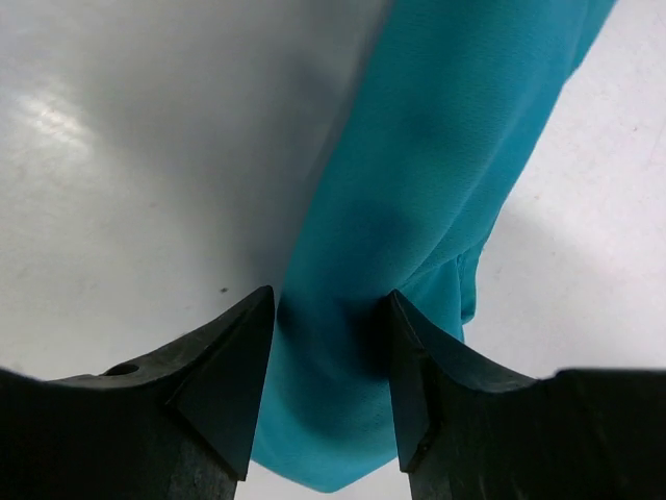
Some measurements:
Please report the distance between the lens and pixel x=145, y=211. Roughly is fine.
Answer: 13 centimeters
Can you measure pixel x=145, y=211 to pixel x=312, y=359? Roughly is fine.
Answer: 8 centimeters
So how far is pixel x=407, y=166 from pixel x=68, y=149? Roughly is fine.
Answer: 10 centimeters
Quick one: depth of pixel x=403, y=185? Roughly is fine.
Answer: 13 centimeters
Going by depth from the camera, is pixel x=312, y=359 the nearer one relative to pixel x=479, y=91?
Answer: No
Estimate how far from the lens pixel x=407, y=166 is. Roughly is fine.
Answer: 13 centimeters
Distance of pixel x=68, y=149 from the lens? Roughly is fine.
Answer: 12 centimeters
